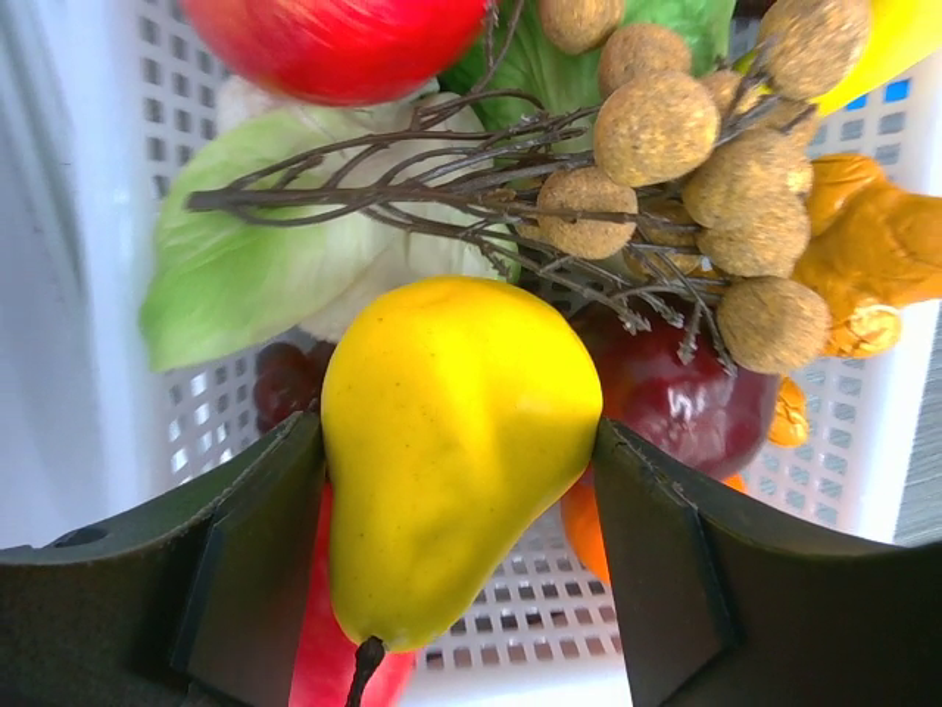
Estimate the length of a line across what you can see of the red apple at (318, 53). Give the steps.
Real span: about 5.7 cm
Edges: (217, 53), (461, 53)
Span in the image = 461 - 217 = 244 px
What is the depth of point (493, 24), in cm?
14.0
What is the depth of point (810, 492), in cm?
22.9
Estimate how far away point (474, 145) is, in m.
0.155
